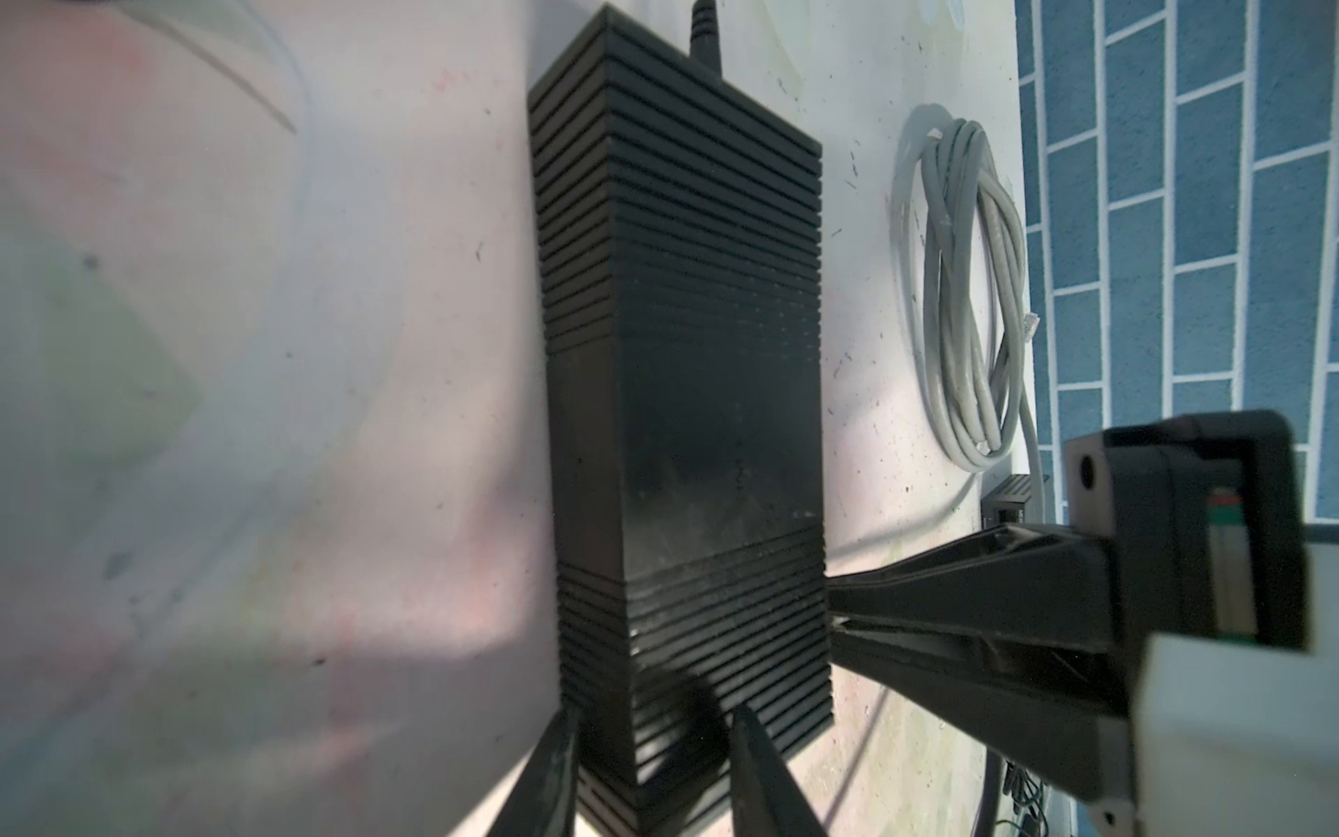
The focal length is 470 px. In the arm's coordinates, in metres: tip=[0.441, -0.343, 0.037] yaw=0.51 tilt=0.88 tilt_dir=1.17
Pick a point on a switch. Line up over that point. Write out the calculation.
Switch: pixel (681, 434)
Spot straight below the gripper: (647, 727)
Gap right in the image ≈ 0.004 m
Gap up in the image ≈ 0.054 m
Image right, in the arm's axes = (cos(yaw), sin(yaw)) = (cos(0.51), sin(0.51)) = (0.873, 0.488)
Image up, in the arm's axes = (-sin(yaw), cos(yaw)) = (-0.488, 0.873)
Move = gap right × image right + gap up × image up = 0.004 × (0.873, 0.488) + 0.054 × (-0.488, 0.873) = (-0.023, 0.049) m
New position = tip + move = (0.441, -0.343) + (-0.023, 0.049) = (0.418, -0.294) m
Distance to move = √((-0.023)² + 0.049²) = 0.054 m
Lined up already (within 0.02 m)? 0.054 ≥ 0.02, so no
